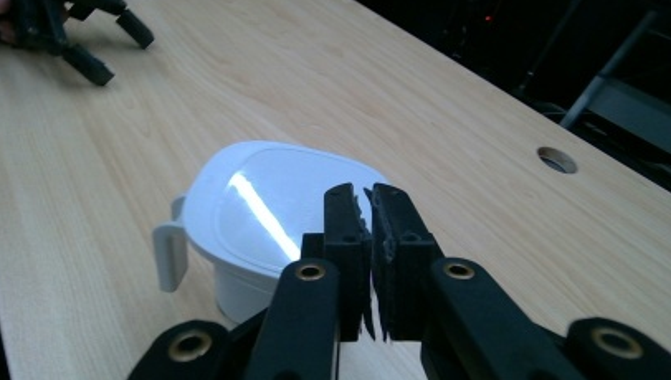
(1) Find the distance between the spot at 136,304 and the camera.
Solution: That's 227 mm.
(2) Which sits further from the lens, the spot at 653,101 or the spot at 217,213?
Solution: the spot at 653,101
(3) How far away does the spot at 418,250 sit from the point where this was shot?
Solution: Its depth is about 76 mm.
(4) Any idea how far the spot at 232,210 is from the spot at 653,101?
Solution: It's about 1598 mm.
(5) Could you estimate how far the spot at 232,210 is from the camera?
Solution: 161 mm or so.
